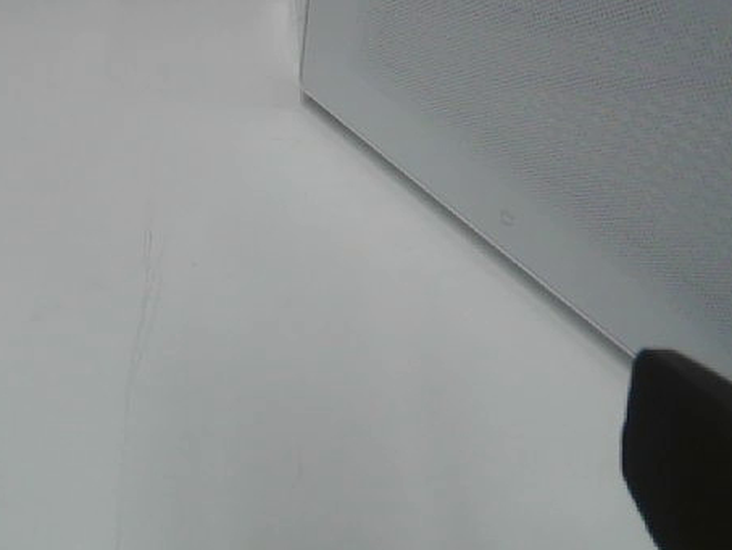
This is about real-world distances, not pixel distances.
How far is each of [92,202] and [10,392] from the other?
13.0 cm

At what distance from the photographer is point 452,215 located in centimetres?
49.2

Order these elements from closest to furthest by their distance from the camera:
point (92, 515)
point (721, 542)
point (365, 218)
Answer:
point (721, 542) → point (92, 515) → point (365, 218)

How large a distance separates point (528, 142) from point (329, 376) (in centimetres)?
15.7

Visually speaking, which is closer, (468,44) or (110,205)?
(468,44)

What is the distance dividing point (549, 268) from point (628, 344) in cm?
5.6

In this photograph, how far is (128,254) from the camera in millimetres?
447

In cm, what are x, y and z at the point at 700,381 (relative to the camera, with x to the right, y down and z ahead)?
(4.4, 1.4, 11.1)

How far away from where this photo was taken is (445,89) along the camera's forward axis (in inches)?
17.18

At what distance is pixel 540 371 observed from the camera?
16.89 inches

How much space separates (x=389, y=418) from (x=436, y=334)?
2.28 inches

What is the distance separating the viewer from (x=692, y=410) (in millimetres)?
108

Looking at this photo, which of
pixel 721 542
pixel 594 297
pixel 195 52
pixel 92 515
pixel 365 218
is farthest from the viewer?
pixel 195 52

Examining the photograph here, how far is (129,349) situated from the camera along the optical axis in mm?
409

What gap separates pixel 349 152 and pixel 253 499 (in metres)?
0.238

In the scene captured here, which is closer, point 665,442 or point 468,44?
point 665,442

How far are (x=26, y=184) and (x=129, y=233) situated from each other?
76 millimetres

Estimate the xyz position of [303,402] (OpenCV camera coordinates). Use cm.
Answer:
(-3.1, 6.4, 40.2)

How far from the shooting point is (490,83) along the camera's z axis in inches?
16.10

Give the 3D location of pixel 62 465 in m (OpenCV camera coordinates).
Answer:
(-0.140, 0.088, 0.368)

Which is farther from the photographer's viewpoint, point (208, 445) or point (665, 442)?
point (208, 445)

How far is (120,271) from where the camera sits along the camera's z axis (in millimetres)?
438

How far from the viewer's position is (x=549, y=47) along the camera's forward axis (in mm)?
372
